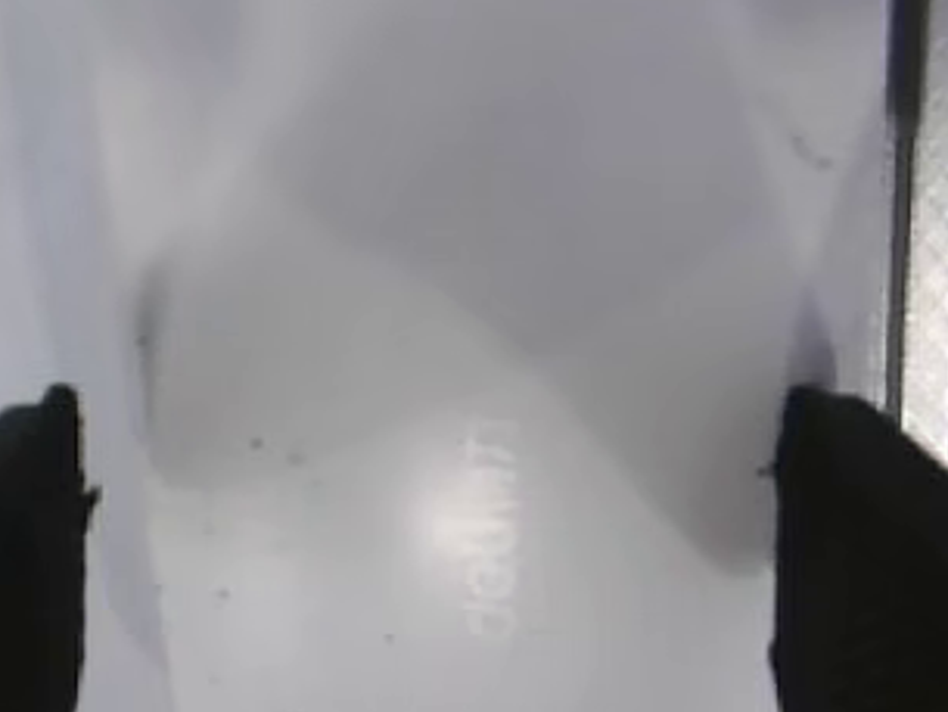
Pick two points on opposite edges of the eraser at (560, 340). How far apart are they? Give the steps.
True size ≈ 5.6 cm
Edge pixels: (135, 340), (803, 340)
Apparent size = 803 − 135 = 668 px
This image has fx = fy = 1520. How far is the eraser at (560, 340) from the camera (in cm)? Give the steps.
Depth = focal length × true size / apparent size = 1520 × 5.6 / 668 = 12.7 cm
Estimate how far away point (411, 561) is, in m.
0.13
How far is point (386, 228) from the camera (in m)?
0.12
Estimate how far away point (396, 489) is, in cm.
13.2
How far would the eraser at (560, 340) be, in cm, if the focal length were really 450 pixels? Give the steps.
Depth = focal length × true size / apparent size = 450 × 5.6 / 668 = 3.8 cm
